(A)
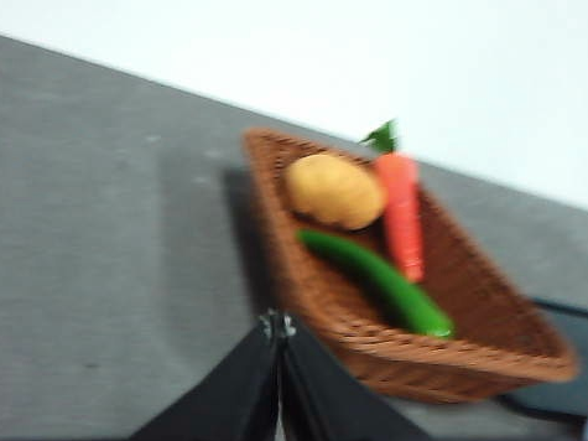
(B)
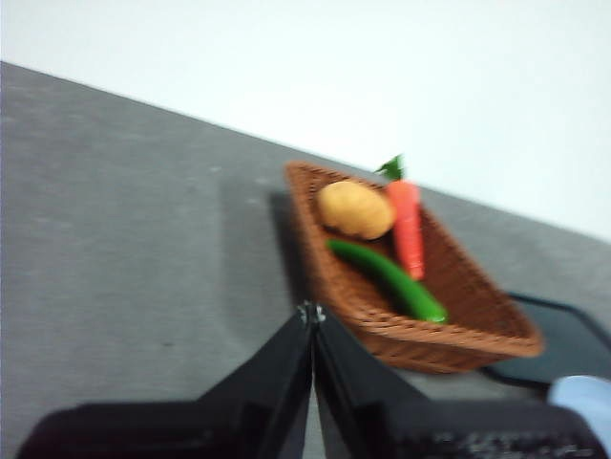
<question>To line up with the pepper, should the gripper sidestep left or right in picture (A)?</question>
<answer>Right.</answer>
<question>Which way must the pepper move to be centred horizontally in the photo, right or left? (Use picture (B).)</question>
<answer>Left.</answer>
